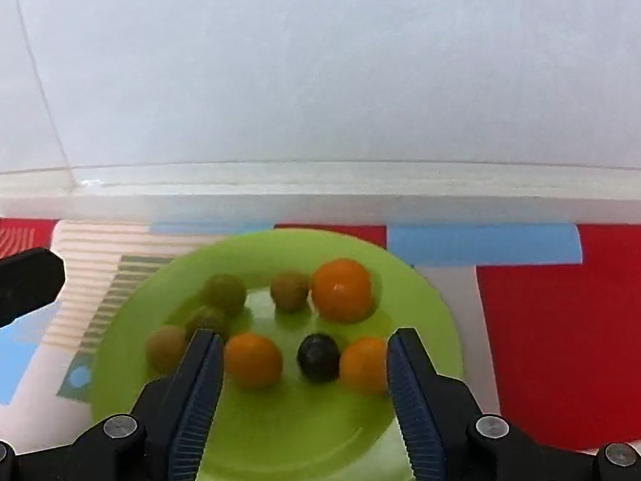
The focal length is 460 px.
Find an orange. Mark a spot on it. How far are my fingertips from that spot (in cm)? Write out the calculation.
Where the fingertips would meet: at (308, 343), depth ≈ 12.9 cm
Orange: at (341, 285), depth ≈ 26.9 cm
Ahead = object depth − fingertip depth = 26.9 − 12.9 = 14.0 cm
Right of the fingertips ≈ 2.1 cm
Down from the fingertips ≈ 0.3 cm
Total distance = √(ahead² + right² + down²) = √(14.0² + 2.1² + 0.3²) = 14.2 cm
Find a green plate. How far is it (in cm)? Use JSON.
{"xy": [299, 458], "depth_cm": 21.5}
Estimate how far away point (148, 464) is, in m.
0.068
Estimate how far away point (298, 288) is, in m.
0.290
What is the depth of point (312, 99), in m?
0.309
